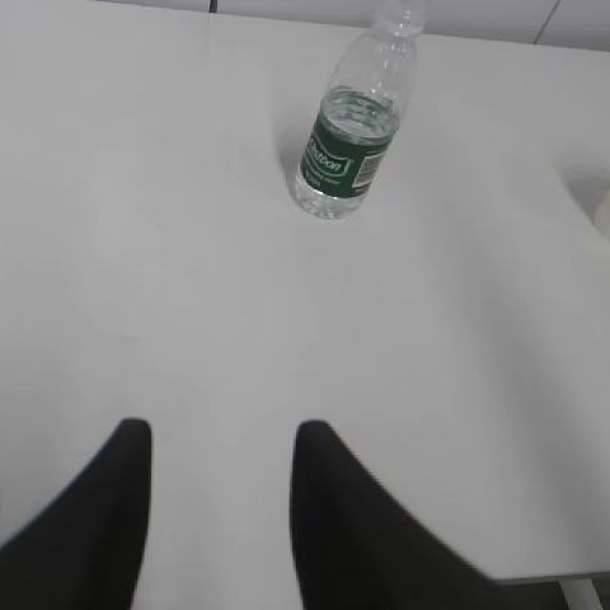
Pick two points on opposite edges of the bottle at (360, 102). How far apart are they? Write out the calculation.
Physical size ~ 5.4 cm
Opposite edges: (328, 87), (400, 120)
Apparent size = sqrt((400 - 328)**2 + (120 - 87)**2) = 79 px
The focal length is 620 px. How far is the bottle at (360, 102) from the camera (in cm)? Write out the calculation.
Distance = focal length * physical size / apparent size = 620 * 5.4 / 79 = 42.4 cm
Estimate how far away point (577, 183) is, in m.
0.567
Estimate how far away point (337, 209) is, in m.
0.479
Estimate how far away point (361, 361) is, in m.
0.411
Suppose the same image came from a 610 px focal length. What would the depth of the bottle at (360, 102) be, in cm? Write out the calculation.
Distance = focal length * physical size / apparent size = 610 * 5.4 / 79 = 41.7 cm
